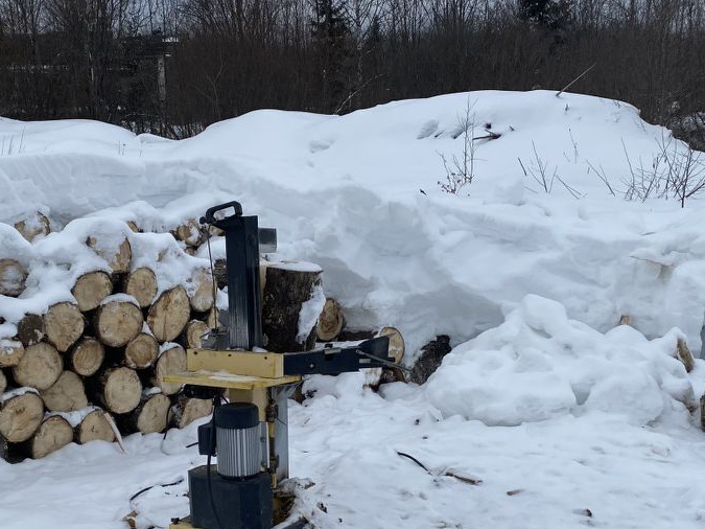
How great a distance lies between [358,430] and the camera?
4969 millimetres

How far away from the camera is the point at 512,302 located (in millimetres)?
5915

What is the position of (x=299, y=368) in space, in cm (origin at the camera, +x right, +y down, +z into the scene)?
(-22, 43, 313)

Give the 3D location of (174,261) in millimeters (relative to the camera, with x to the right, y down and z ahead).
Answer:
(-1248, -18, 5312)

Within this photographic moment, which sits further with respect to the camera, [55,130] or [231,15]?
[231,15]

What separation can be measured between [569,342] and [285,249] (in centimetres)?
223

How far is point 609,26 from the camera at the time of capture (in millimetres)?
21535

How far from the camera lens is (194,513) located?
3.21 m

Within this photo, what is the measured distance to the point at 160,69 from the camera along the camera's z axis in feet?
58.1

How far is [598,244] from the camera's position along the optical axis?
604 centimetres

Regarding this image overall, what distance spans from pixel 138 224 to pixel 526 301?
115 inches

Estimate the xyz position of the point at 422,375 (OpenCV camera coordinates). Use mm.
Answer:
(533, 864, 6008)

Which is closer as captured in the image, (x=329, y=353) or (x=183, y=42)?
(x=329, y=353)

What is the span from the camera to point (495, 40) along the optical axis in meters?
20.4

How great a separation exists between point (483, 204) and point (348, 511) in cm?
378

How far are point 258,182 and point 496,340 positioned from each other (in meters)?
2.40

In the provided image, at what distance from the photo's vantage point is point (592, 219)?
666 cm

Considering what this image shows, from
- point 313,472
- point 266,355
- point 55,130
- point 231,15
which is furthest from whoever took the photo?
point 231,15

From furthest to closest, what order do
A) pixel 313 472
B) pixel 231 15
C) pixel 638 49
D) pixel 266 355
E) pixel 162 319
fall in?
pixel 231 15
pixel 638 49
pixel 162 319
pixel 313 472
pixel 266 355

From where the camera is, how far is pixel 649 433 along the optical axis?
4.57 m

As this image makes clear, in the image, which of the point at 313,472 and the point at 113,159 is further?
the point at 113,159

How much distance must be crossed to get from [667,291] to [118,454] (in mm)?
3967

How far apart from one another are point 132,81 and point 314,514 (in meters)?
15.6
